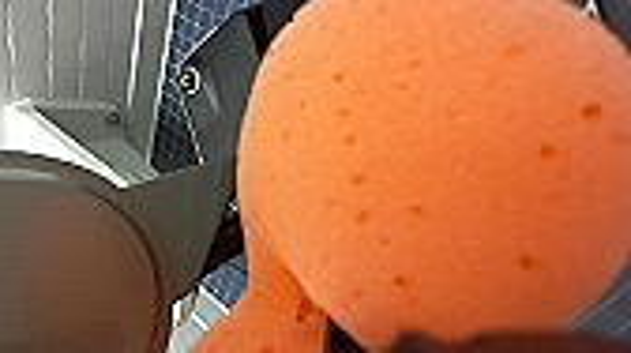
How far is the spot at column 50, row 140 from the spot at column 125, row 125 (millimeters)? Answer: Approx. 263 millimeters
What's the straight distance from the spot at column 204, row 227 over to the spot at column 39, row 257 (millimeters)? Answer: Approx. 92 millimeters
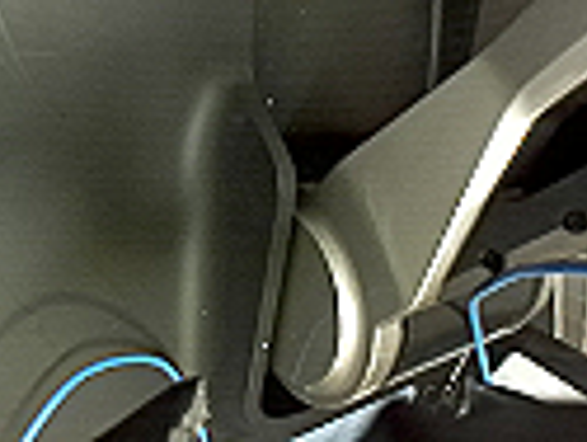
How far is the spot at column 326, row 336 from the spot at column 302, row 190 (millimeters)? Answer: Approx. 75 millimeters
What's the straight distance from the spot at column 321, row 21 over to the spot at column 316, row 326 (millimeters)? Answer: Approx. 196 millimeters
